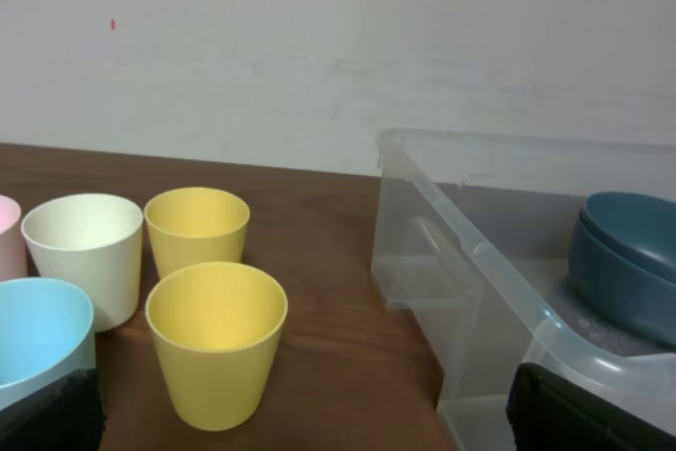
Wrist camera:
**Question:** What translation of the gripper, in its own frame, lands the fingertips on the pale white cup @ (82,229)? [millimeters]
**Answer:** You'd move 164 millimeters left, 65 millimeters down and 223 millimeters forward.

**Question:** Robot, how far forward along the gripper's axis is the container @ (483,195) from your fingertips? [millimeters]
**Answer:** Roughly 315 millimeters.

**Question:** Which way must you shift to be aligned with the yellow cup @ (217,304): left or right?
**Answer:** For the yellow cup @ (217,304), it's left.

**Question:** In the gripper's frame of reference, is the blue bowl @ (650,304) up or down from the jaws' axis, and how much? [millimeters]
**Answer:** The TCP, moving up or down in gripper coordinates to center on the blue bowl @ (650,304), needs to go 125 millimeters down.

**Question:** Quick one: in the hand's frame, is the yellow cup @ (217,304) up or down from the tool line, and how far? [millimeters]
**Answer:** The up/down offset of the yellow cup @ (217,304) from the tool axis, in the tool frame, is 86 millimeters down.

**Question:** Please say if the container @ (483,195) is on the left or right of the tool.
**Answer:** It's right for the container @ (483,195).

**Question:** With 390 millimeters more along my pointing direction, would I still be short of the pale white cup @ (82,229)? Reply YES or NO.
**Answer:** NO

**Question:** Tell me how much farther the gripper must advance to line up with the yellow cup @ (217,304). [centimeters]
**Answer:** I'd say 16 centimeters.

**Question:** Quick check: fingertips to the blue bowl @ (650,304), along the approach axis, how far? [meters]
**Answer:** Approximately 0.21 meters.

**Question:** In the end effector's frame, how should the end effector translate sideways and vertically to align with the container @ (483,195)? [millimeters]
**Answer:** To center the container @ (483,195) on the tool axis, the gripper moves 178 millimeters right and 71 millimeters down.

